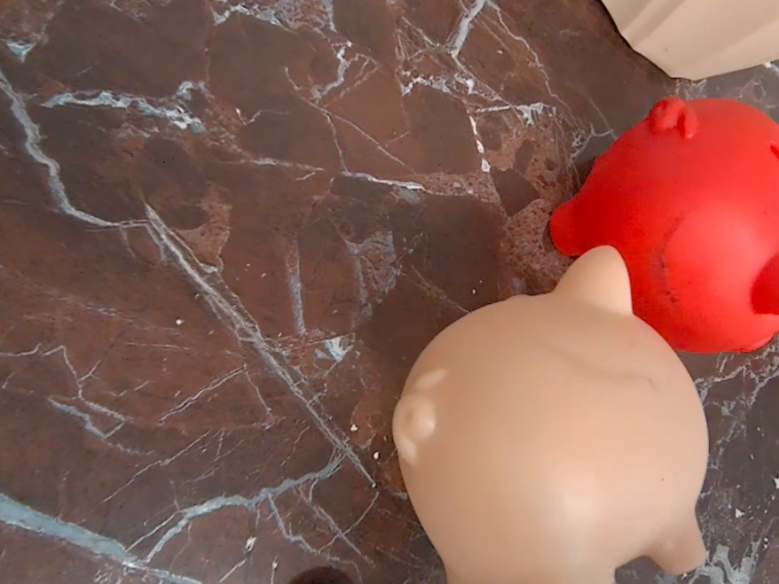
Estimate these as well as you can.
<question>How wide is the peach-tan piggy bank at (x=552, y=440) from the gripper's point of view, in centimeters? Leave out the unit.</question>
<answer>10.7</answer>
<question>how far away is the peach-tan piggy bank at (x=552, y=440) from the camera in this shot
Report lengths in centimeters. Leave out the unit.</question>
<answer>18.8</answer>
<question>Looking at this photo, what's the depth of the red piggy bank at (x=706, y=201), in centimeters? Leave out the unit.</question>
<answer>25.4</answer>
